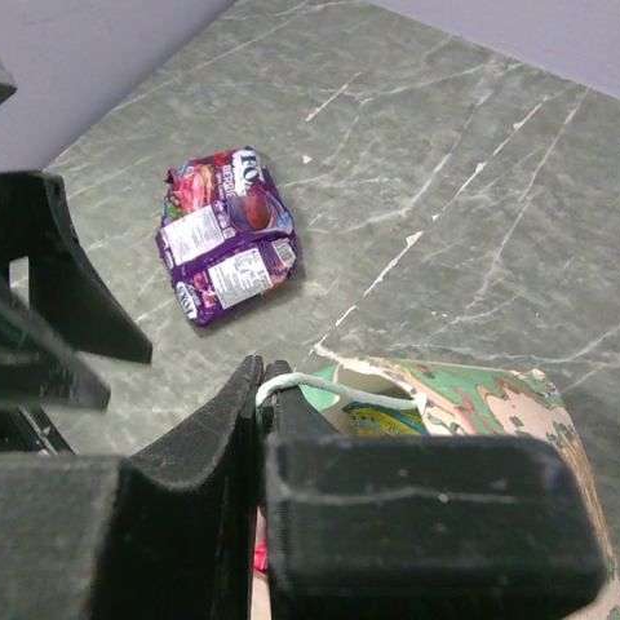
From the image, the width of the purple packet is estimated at 5.9 inches.
